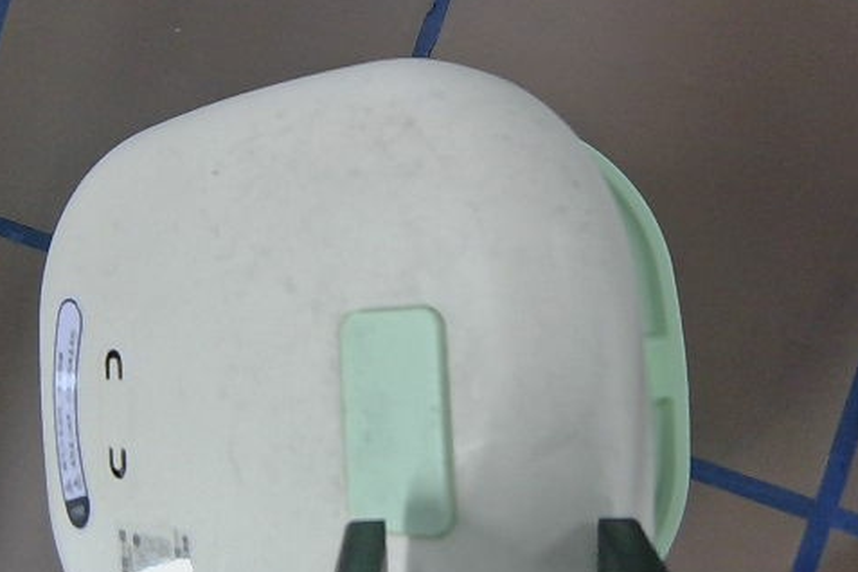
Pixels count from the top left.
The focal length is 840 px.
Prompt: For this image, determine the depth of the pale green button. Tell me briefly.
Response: From the lens, the pale green button is about 17.9 cm away.

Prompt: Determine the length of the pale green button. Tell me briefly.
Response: The longest visible dimension of the pale green button is 4.7 cm.

